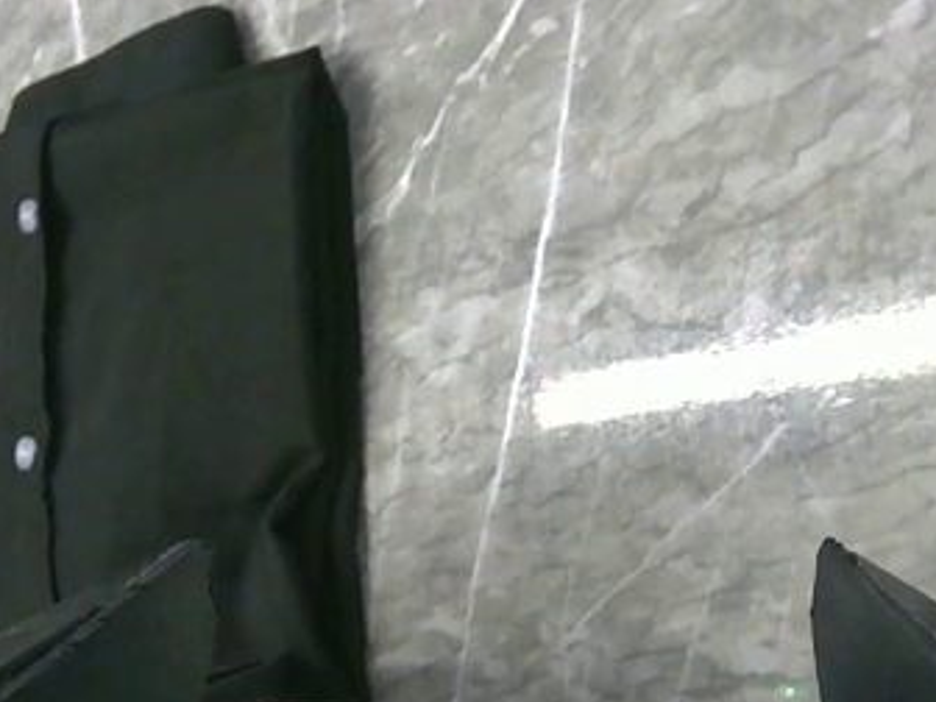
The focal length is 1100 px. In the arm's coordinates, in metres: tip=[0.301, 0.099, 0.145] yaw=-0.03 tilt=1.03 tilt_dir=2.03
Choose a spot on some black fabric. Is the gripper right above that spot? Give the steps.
Black fabric: pixel (168, 332)
Going straight down, the gripper lands at: (887, 510)
Gap right in the image ≈ -0.234 m
Gap up in the image ≈ 0.051 m
Image right, in the arm's axes = (cos(yaw), sin(yaw)) = (cos(-0.03), sin(-0.03)) = (1.000, -0.030)
Image up, in the arm's axes = (-sin(yaw), cos(yaw)) = (0.030, 1.000)
Move = gap right × image right + gap up × image up = -0.234 × (1.000, -0.030) + 0.051 × (0.030, 1.000) = (-0.232, 0.058) m
Goal = tip + move = (0.301, 0.099) + (-0.232, 0.058) = (0.069, 0.157) m
Length of the move = √((-0.232)² + 0.058²) = 0.239 m
Lined up (within 0.02 m)? 0.239 ≥ 0.02, so no
